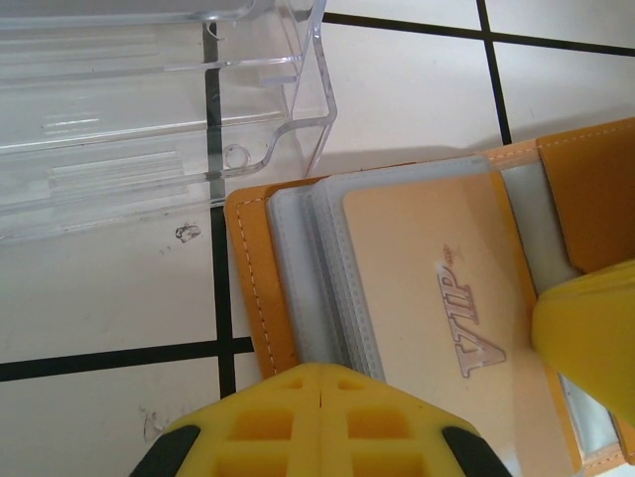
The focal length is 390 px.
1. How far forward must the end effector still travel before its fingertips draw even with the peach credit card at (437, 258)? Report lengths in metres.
0.020 metres
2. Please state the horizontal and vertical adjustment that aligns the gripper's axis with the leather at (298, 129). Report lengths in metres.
0.007 metres to the left, 0.050 metres up
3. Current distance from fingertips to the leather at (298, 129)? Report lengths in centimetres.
7.1 centimetres
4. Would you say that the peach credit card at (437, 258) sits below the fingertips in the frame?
nope
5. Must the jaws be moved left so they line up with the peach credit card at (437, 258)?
nope
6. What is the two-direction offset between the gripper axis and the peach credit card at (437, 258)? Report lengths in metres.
0.030 metres to the right, 0.023 metres up
